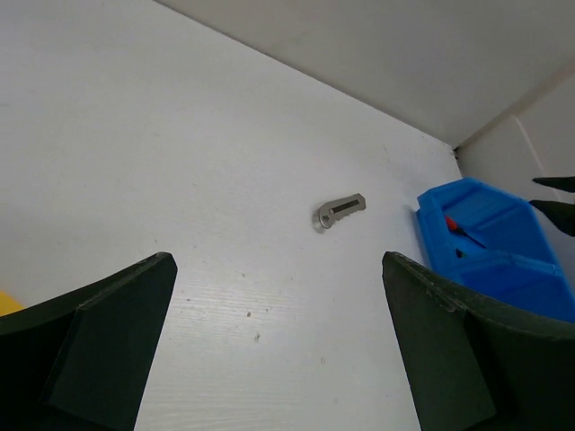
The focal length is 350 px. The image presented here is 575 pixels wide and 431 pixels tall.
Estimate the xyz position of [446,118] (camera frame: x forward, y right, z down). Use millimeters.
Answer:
(832, 374, -244)

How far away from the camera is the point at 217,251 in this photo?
1.356 ft

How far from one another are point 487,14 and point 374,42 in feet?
0.658

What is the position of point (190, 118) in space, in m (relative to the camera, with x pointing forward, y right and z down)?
(0.484, -0.138, -0.141)

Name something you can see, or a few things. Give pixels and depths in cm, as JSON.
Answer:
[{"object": "bin", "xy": [503, 260], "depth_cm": 53.3}]

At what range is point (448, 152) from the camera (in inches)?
34.27

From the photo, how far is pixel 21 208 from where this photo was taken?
12.83 inches

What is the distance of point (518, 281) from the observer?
2.019 feet

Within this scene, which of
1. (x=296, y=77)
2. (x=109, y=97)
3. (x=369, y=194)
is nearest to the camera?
(x=109, y=97)

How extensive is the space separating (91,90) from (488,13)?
65.9 centimetres

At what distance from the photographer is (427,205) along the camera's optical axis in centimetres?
63.2

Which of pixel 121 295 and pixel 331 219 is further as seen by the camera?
pixel 331 219

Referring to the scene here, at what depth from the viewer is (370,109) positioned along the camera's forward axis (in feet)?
2.499

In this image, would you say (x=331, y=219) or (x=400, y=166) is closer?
(x=331, y=219)

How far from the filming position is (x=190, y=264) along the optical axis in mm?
389

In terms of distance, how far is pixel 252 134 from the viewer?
0.535 meters

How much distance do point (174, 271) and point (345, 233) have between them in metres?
0.407

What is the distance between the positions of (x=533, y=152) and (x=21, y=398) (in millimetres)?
942
